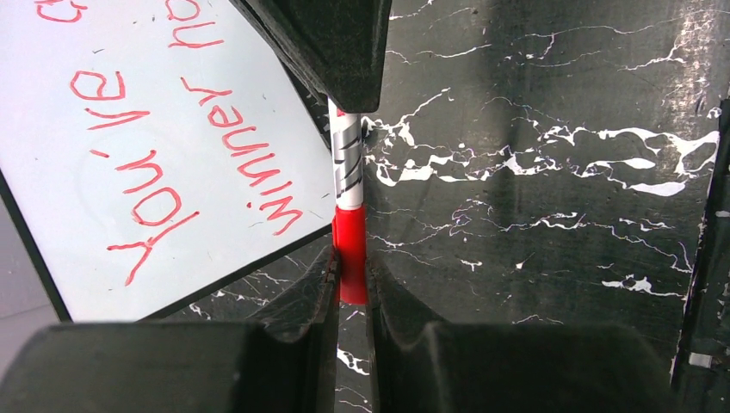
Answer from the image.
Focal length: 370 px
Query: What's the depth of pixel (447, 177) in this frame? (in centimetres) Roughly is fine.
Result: 29 centimetres.
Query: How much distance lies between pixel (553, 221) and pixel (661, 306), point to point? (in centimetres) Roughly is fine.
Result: 8 centimetres.
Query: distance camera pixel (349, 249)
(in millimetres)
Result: 137 millimetres.
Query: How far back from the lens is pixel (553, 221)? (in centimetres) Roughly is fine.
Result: 26 centimetres.
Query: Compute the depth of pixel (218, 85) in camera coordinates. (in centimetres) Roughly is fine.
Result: 28 centimetres.
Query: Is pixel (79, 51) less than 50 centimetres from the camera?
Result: Yes.
